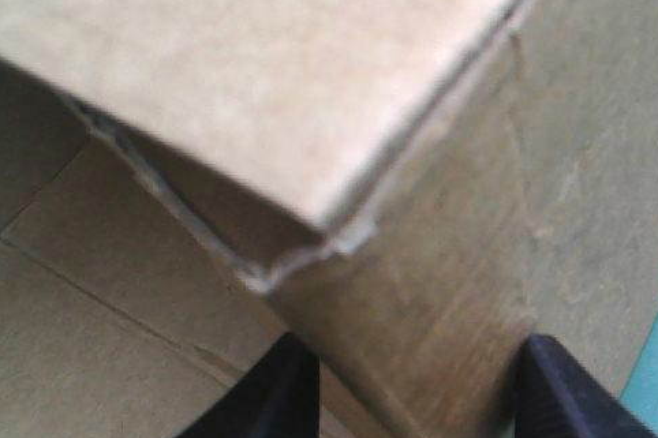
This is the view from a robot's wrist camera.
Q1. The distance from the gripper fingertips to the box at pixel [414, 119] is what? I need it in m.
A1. I estimate 0.07 metres.

